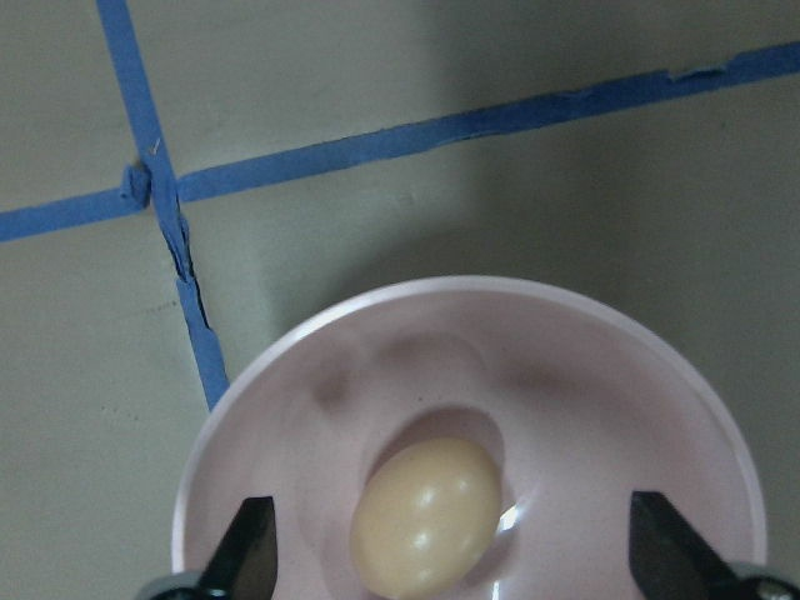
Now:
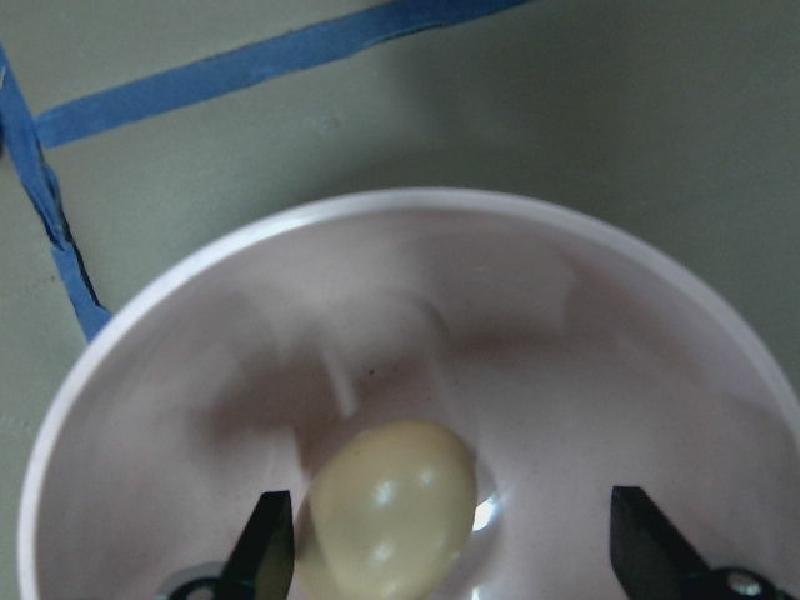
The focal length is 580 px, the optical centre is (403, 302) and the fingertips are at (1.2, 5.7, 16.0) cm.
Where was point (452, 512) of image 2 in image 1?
[479, 516]
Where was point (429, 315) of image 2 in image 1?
[471, 357]
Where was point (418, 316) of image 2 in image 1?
[461, 357]
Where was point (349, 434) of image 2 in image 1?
[399, 446]
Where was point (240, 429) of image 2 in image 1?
[317, 435]
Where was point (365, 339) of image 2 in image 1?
[418, 373]
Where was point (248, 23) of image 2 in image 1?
[350, 120]
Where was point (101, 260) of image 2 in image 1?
[215, 292]
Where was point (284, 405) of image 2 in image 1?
[351, 419]
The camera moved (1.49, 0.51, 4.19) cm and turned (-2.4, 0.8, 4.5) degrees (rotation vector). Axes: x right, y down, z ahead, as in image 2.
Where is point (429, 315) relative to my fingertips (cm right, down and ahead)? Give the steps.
Same point in image 1: (471, 357)
Lens distortion: small
Corrected for the turn = (471, 357) rotated by (2.4, -0.8, -4.5) degrees = (466, 327)
Parallax in x = 466 − 429 = 37 px
Pixels from centre = 466 − 403 = 63 px
Depth = (focal length × move right − pixels from centre × move ahead) / parallax = (580 × 1.49 − 63 × 4.19) / 37 = (864.2 − 263.97) / 37 = 600.23 / 37 = 16.2 cm
Right of the camera = (x − centre x) × depth / focal length = (429 − 403) × 16.2 / 580 = 0.7 cm
Down from the camera = (y − centre y) × depth / focal length = (315 − 302) × 16.2 / 580 = 0.4 cm
Offset = (right, down, depth) − fingertips = (0.7, 0.4, 16.2) − (1.2, 5.7, 16.0) = (-0.5, -5.3, 0.2) cm
Between the fingers? no
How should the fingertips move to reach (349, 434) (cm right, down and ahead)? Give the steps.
Same point in image 1: (399, 446)
Lens distortion: small
Corrected for the turn = (399, 446) rotated by (2.4, -0.8, -4.5) degrees = (401, 421)
Parallax in x = 401 − 349 = 52 px
Pixels from centre = 401 − 403 = -2 px
Depth = (focal length × move right − pixels from centre × move ahead) / parallax = (580 × 1.49 − (-2) × 4.19) / 52 = (864.2 − (-8.38)) / 52 = 872.58 / 52 = 16.8 cm
Right of the camera = (x − centre x) × depth / focal length = (349 − 403) × 16.8 / 580 = -1.6 cm
Down from the camera = (y − centre y) × depth / focal length = (434 − 302) × 16.8 / 580 = 3.8 cm
Offset = (right, down, depth) − fingertips = (-1.6, 3.8, 16.8) − (1.2, 5.7, 16.0) = (-2.8, -1.9, 0.8) cm
Between the fingers? no
